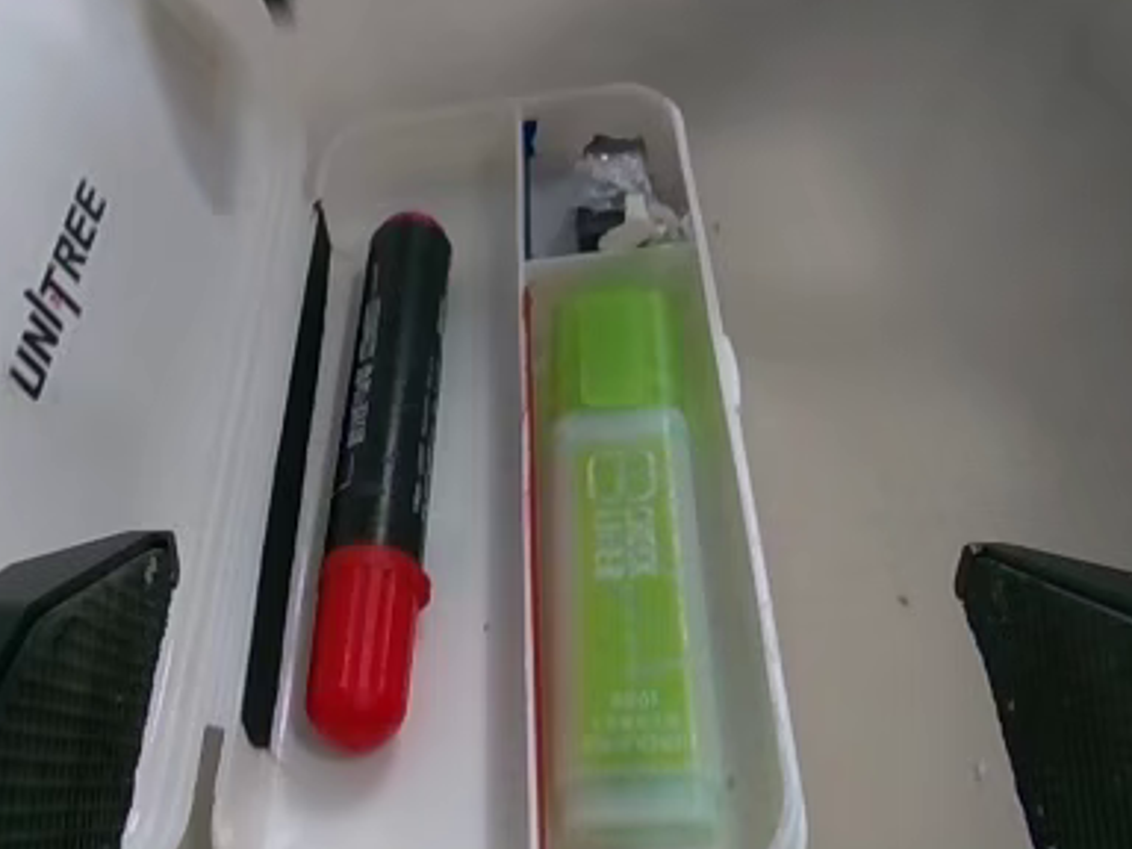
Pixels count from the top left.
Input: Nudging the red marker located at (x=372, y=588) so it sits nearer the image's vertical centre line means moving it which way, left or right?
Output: right
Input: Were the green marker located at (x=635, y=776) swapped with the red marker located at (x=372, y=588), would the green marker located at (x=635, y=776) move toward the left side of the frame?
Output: yes
